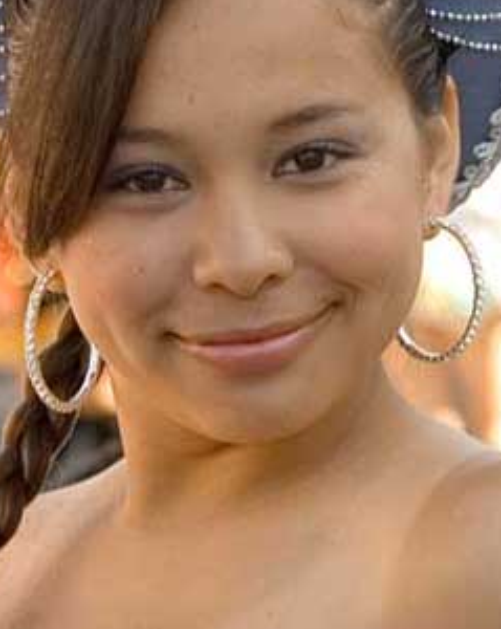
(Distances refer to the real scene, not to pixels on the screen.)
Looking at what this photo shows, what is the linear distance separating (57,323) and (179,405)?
2.55ft

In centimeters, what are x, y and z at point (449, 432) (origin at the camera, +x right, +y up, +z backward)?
(16, -10, -363)

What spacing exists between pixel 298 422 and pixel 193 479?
364 mm

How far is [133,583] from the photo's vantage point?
3715 millimetres

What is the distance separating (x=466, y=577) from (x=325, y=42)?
0.42 metres

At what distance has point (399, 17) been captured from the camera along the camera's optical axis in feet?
11.6

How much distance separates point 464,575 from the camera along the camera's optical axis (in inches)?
129

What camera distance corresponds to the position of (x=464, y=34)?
12.2 ft

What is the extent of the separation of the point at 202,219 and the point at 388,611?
1.08 ft

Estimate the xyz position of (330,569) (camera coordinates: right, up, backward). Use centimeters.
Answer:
(6, -20, -347)

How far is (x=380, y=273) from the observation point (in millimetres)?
3349

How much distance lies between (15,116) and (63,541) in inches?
20.9

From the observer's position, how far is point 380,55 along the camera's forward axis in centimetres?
346

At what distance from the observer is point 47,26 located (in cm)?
353

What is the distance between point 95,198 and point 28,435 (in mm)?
802

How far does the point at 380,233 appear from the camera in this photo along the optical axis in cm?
335

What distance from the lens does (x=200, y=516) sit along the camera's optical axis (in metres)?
3.73

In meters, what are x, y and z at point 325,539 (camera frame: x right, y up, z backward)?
(0.06, -0.18, -3.53)
